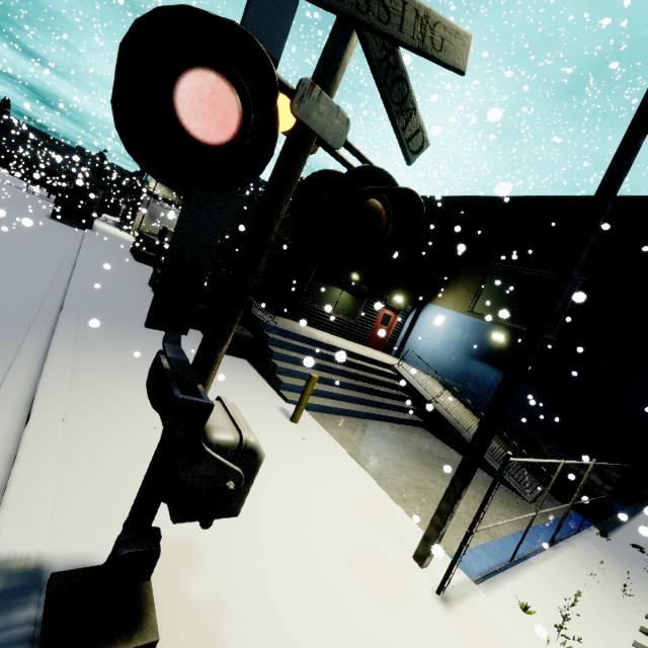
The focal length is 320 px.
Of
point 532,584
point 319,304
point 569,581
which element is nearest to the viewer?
point 532,584

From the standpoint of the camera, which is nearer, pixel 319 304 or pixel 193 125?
pixel 193 125

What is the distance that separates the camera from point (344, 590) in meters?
3.57

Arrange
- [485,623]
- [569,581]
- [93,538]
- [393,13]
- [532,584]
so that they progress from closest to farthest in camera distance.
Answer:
[393,13]
[93,538]
[485,623]
[532,584]
[569,581]

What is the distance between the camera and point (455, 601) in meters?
4.11

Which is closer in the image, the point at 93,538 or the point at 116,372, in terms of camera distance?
the point at 93,538

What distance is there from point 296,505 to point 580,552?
7.69 m

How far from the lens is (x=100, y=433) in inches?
169

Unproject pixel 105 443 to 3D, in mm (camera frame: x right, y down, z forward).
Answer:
(-2794, 1536, 4148)

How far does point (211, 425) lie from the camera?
227 centimetres

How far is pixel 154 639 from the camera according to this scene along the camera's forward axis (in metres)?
2.34

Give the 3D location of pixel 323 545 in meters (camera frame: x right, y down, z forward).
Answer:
(-0.01, 2.79, 4.09)

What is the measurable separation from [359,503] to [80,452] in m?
4.06

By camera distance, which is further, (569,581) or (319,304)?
(319,304)

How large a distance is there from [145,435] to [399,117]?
4948mm

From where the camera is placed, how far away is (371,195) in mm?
2025

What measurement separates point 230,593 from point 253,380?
6.04m

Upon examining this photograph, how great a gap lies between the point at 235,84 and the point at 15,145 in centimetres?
10532

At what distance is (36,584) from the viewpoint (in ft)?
7.89

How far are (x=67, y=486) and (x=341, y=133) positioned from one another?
4.19m

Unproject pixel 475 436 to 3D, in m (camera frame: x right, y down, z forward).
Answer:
(2.06, 1.54, 4.41)

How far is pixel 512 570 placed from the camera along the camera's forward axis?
5.68 m

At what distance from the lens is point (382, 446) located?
28.3ft
